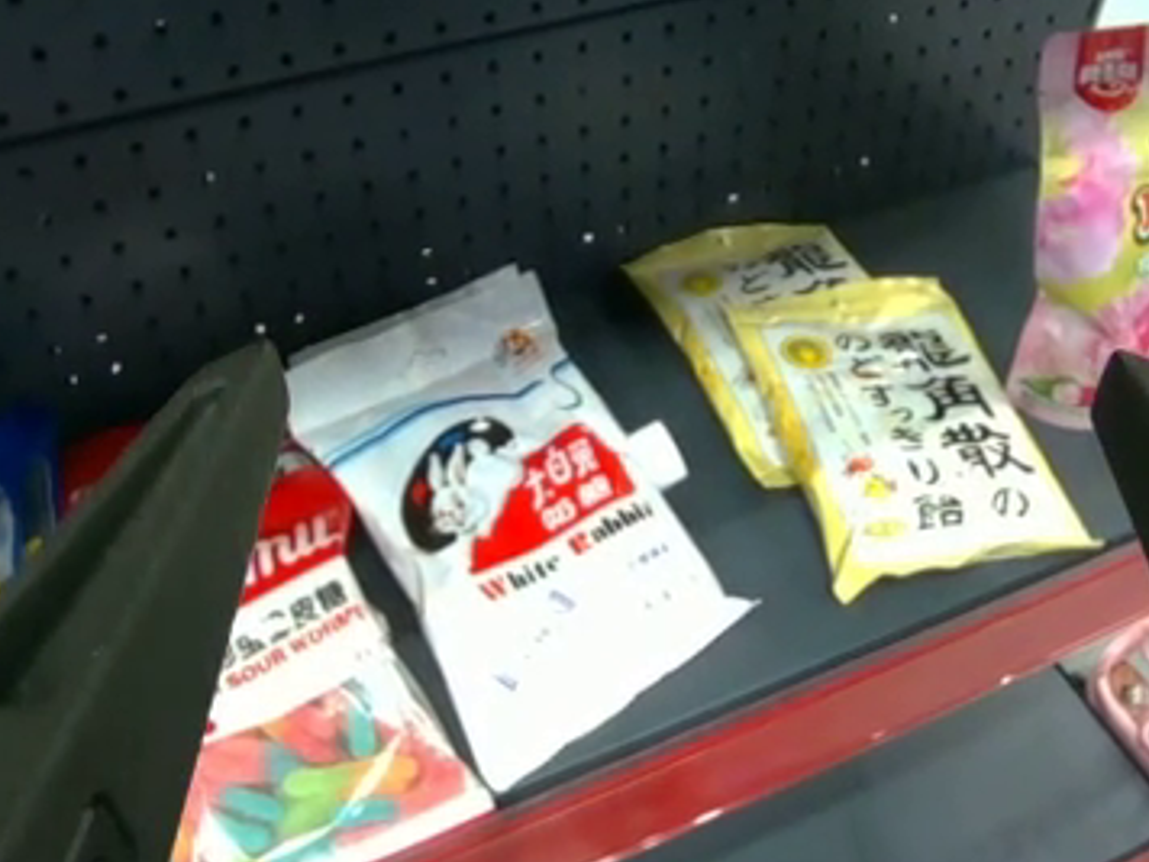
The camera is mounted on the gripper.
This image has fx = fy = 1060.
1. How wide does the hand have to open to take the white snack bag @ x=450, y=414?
12 cm
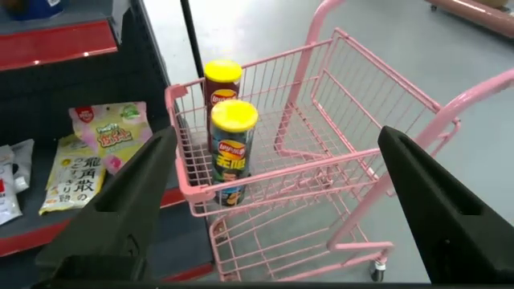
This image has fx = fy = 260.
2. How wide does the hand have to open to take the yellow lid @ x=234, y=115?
7 cm
